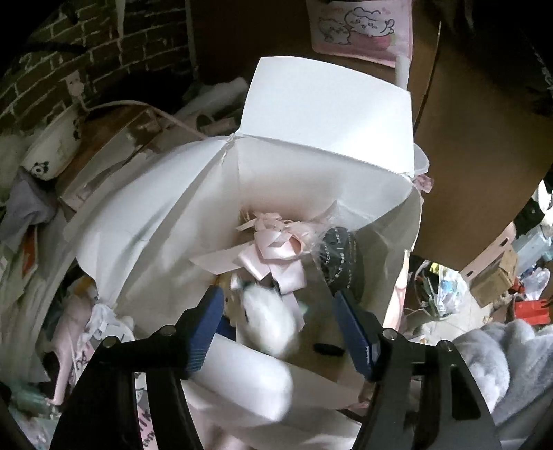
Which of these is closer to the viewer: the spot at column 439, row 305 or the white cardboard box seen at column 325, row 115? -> white cardboard box seen at column 325, row 115
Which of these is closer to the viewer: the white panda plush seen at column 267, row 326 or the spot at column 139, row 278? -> spot at column 139, row 278
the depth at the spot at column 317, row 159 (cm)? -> 15
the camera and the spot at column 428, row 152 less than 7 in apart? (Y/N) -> N
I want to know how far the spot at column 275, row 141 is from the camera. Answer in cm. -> 15
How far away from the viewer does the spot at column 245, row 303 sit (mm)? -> 142
